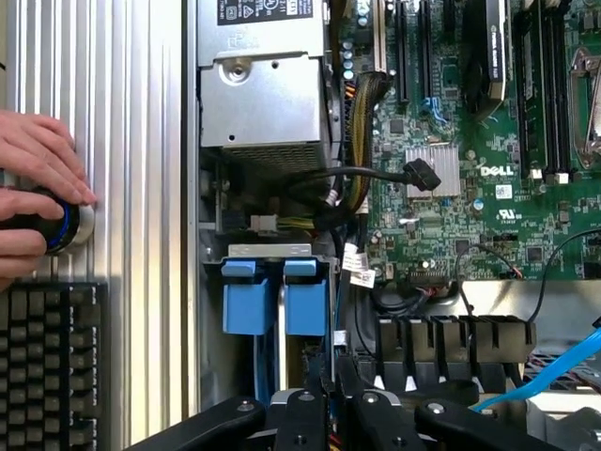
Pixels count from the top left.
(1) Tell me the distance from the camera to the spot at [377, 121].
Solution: 33.0 centimeters
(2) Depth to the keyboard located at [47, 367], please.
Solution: 33.9 centimeters
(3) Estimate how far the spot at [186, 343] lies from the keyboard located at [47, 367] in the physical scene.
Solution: 12.5 centimeters
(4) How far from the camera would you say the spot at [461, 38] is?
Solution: 32.4 centimeters
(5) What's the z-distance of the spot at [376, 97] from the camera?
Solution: 25.5 centimeters
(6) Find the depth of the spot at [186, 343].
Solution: 37.1 centimeters
